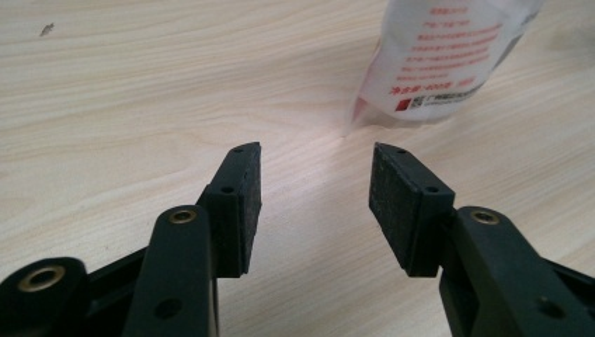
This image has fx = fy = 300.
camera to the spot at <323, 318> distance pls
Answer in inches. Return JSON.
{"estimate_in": 5.0}
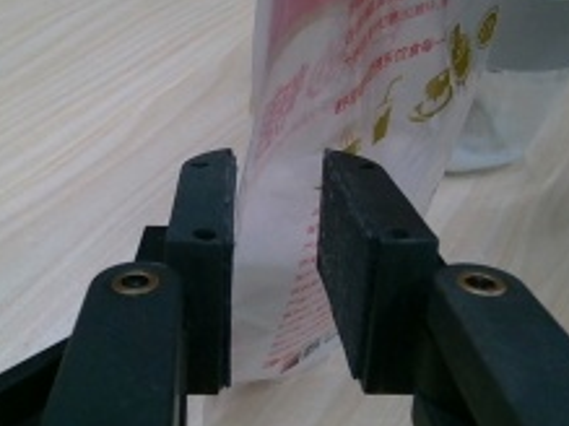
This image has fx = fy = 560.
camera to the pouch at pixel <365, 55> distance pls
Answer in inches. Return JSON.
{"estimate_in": 4.4}
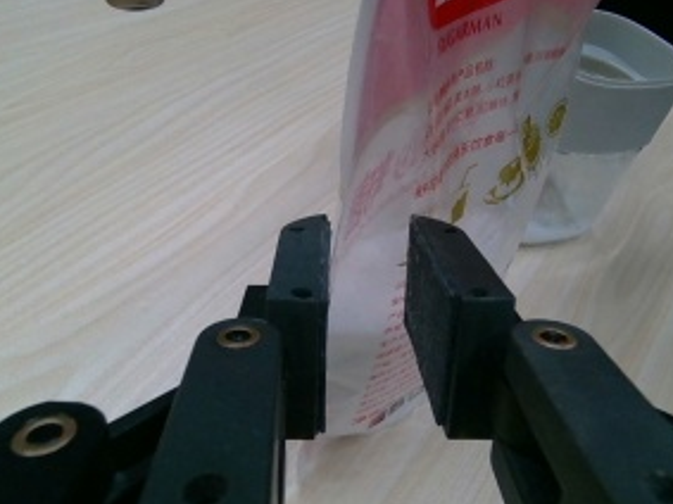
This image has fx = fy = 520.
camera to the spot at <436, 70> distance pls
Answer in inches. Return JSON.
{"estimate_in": 3.9}
